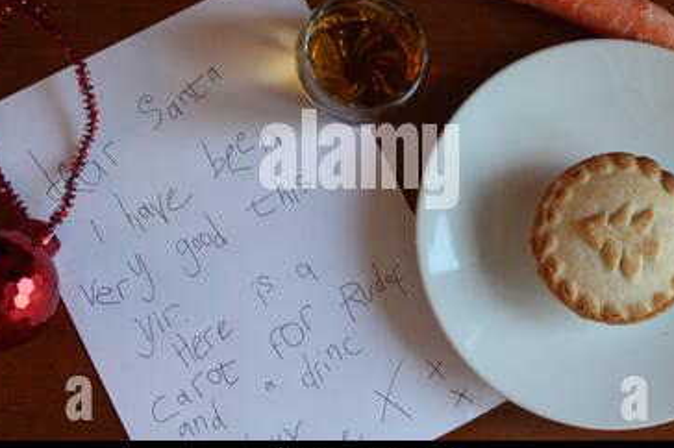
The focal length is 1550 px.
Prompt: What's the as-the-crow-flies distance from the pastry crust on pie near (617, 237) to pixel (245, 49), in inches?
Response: Roughly 7.0 inches.

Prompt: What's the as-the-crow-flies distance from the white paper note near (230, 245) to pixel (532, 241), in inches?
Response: Roughly 5.1 inches.

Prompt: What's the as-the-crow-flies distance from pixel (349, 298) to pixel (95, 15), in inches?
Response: Roughly 6.4 inches.

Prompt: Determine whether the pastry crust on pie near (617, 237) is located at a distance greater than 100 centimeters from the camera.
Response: no

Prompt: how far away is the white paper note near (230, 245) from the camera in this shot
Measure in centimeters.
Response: It's roughly 66.4 centimeters from the lens.

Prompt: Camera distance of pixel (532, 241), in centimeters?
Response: About 65.1 centimeters from the camera.

